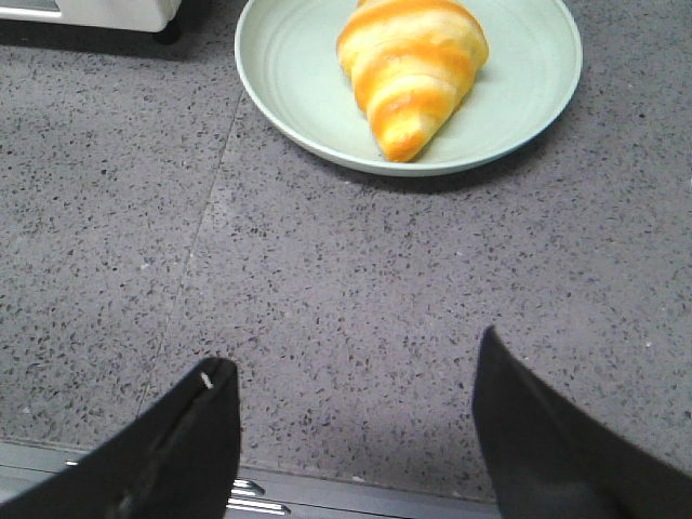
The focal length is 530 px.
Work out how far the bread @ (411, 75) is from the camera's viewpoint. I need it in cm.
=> It's about 27.4 cm away.
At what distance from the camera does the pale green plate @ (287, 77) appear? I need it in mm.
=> Looks like 323 mm.
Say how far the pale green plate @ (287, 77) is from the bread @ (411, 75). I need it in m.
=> roughly 0.085 m
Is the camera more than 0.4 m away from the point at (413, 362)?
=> No
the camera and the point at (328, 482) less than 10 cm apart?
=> No
